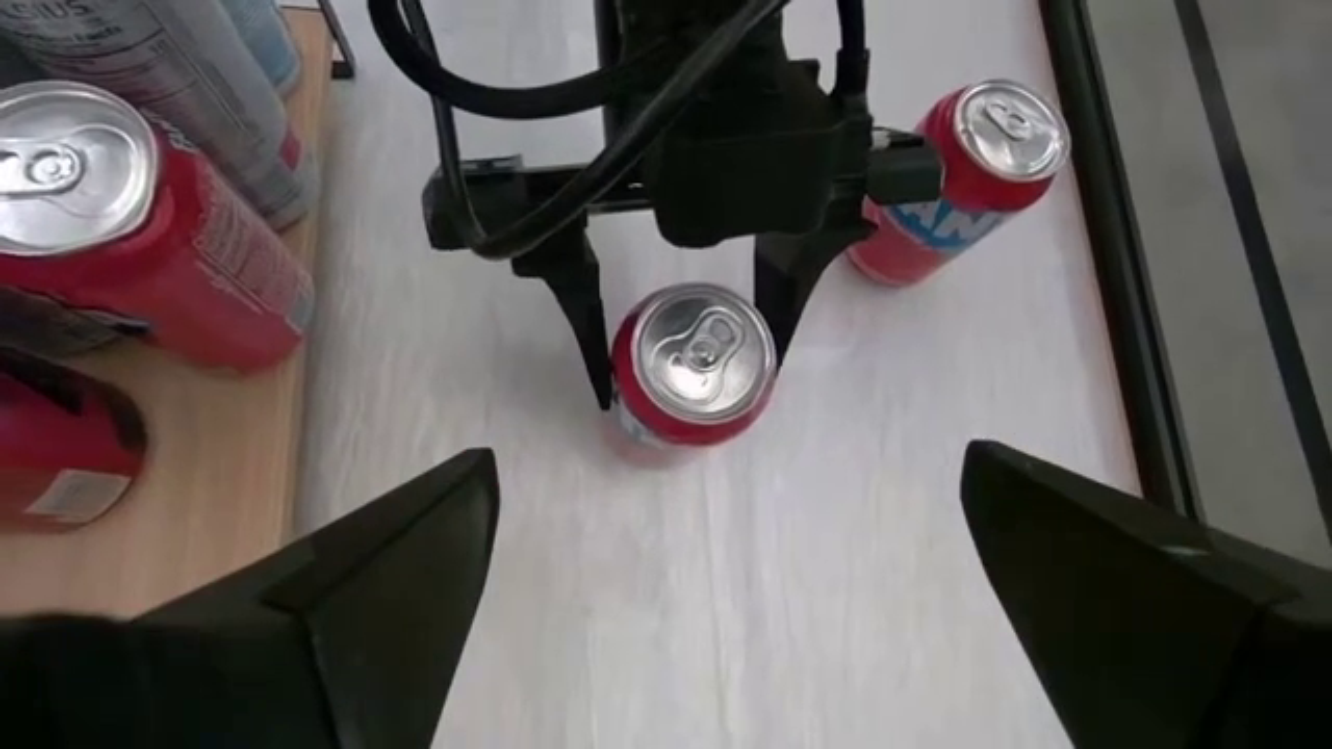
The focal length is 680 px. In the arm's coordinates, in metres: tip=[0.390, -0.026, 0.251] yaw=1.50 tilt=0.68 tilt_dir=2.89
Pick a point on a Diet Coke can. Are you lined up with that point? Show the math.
Diet Coke can: at (696, 346)
Where the gripper would land if it went straight down: (615, 558)
Offset right in the picture ≈ 0.021 m
Offset up in the picture ≈ 0.074 m
Picture right, in the arm's axes = (cos(yaw), sin(yaw)) = (cos(1.50), sin(1.50)) = (0.071, 0.997)
Picture up, in the arm's axes = (-sin(yaw), cos(yaw)) = (-0.997, 0.071)
Move = offset right × picture right + offset up × picture up = 0.021 × (0.071, 0.997) + 0.074 × (-0.997, 0.071) = (-0.072, 0.026) m
Target = tip + move = (0.390, -0.026) + (-0.072, 0.026) = (0.318, 0.000) m
Length of the move = √((-0.072)² + 0.026²) = 0.077 m
Lined up (within 0.02 m)? 0.077 ≥ 0.02, so no
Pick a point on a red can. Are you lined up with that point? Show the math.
Red can: at (71, 423)
Where the gripper would land if it went straight down: (615, 558)
Offset right in the picture ≈ -0.200 m
Offset up in the picture ≈ 0.040 m
Picture right, in the arm's axes = (cos(yaw), sin(yaw)) = (cos(1.50), sin(1.50)) = (0.071, 0.997)
Picture up, in the arm's axes = (-sin(yaw), cos(yaw)) = (-0.997, 0.071)
Move = offset right × picture right + offset up × picture up = -0.200 × (0.071, 0.997) + 0.040 × (-0.997, 0.071) = (-0.054, -0.197) m
Target = tip + move = (0.390, -0.026) + (-0.054, -0.197) = (0.336, -0.223) m
Length of the move = √((-0.054)² + (-0.197)²) = 0.204 m
Lined up (within 0.02 m)? 0.204 ≥ 0.02, so no
